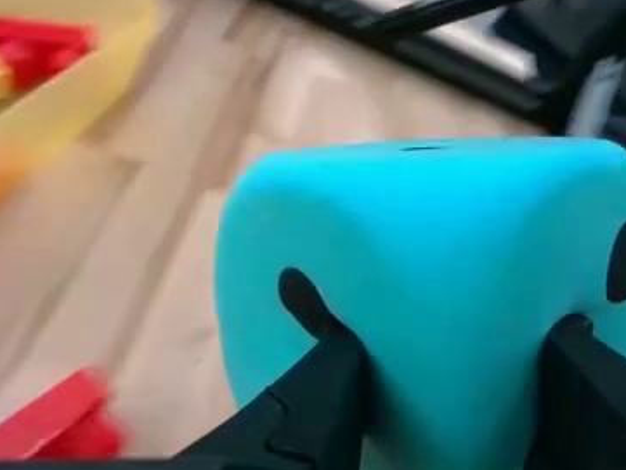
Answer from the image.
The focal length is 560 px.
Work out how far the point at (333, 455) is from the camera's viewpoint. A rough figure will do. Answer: 7 centimetres
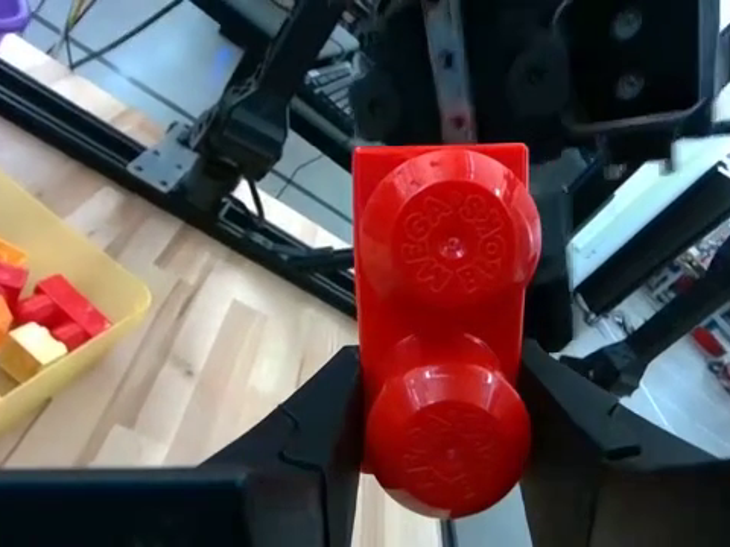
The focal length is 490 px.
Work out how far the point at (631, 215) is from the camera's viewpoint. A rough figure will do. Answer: 370 centimetres
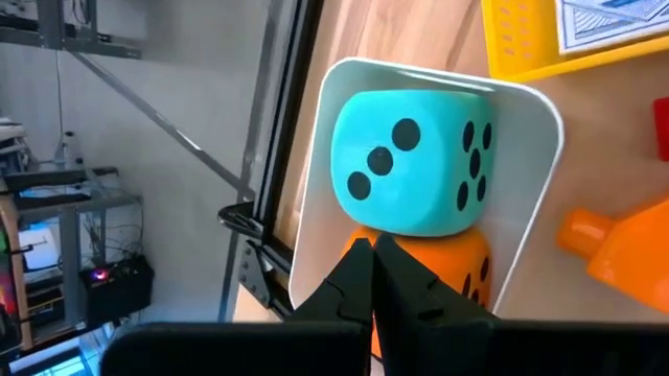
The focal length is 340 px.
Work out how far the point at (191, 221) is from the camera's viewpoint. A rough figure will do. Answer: 229 centimetres
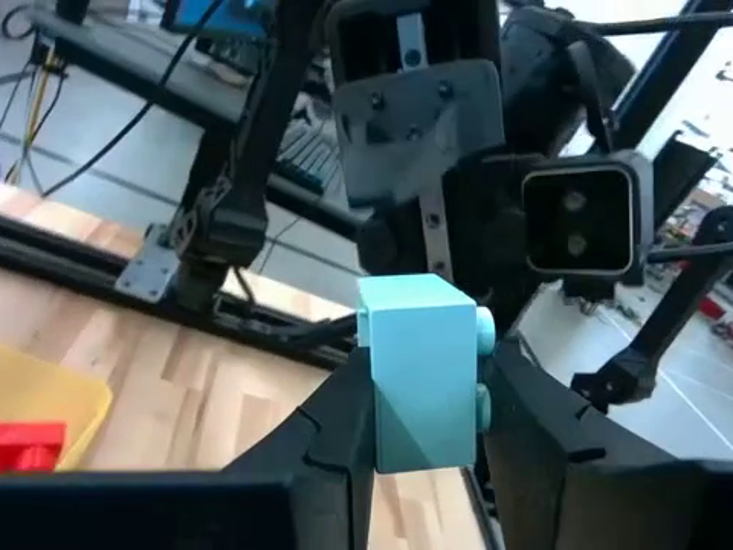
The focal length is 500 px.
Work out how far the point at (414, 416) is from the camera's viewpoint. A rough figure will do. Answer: 9 centimetres
